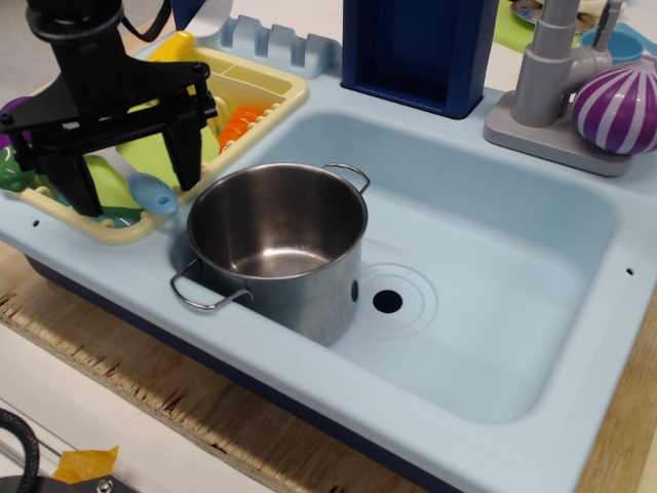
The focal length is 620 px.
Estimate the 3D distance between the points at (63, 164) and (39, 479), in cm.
14.2
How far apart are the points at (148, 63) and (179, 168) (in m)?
0.062
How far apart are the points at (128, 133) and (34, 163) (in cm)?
4.7
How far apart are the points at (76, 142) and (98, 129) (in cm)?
1.2
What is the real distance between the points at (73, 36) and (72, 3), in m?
0.012
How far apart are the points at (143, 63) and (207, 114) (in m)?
0.040
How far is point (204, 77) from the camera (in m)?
0.309
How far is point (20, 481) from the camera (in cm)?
26.6
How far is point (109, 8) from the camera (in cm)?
26.2
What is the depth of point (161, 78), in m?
0.305
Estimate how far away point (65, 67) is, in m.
0.268
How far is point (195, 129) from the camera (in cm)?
31.9
